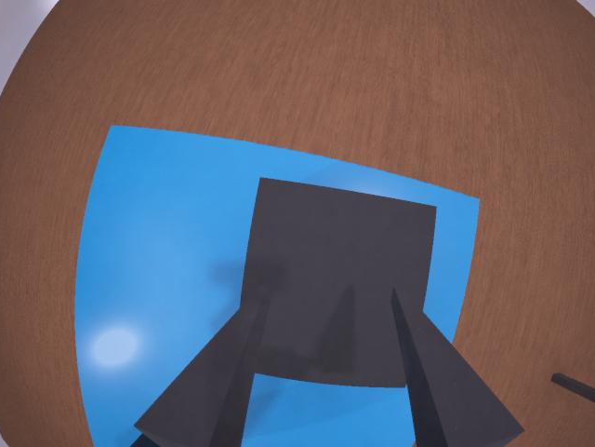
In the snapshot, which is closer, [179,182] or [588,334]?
[179,182]

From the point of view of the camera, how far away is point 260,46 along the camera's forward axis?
122.1 centimetres

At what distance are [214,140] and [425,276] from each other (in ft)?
1.021

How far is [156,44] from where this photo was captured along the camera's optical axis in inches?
50.76

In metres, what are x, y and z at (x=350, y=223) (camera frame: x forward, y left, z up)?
(0.231, -0.047, 0.000)

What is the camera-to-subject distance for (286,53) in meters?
1.204

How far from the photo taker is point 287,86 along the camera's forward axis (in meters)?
1.182

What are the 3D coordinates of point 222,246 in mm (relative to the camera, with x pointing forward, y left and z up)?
(326, 96, -29)

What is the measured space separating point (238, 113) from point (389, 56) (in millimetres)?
863

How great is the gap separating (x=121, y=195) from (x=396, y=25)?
166.1cm

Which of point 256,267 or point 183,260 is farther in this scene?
point 183,260

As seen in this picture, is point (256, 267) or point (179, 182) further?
point (179, 182)

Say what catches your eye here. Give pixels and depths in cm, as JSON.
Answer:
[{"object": "box", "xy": [335, 280], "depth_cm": 22.7}]

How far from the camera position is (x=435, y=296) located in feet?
0.986

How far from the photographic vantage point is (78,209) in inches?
47.86

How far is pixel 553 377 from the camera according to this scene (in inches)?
34.99

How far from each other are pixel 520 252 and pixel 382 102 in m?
1.079

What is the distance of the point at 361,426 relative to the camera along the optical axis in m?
0.289
